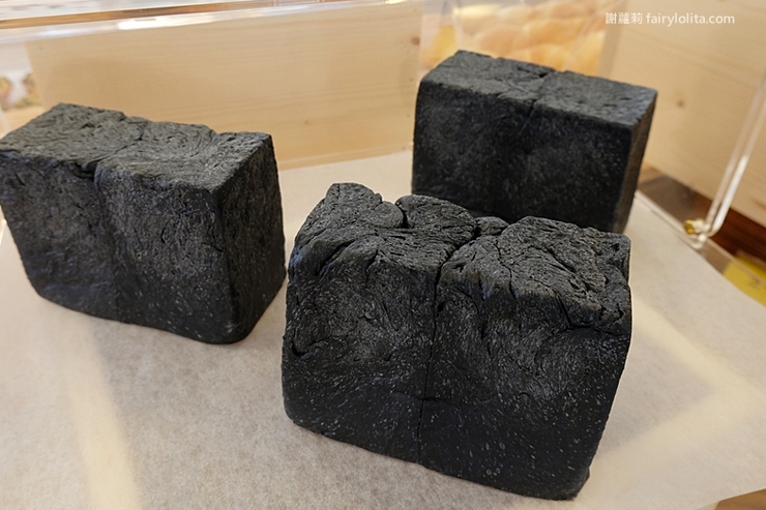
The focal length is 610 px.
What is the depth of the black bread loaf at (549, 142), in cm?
55.4
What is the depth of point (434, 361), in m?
0.328
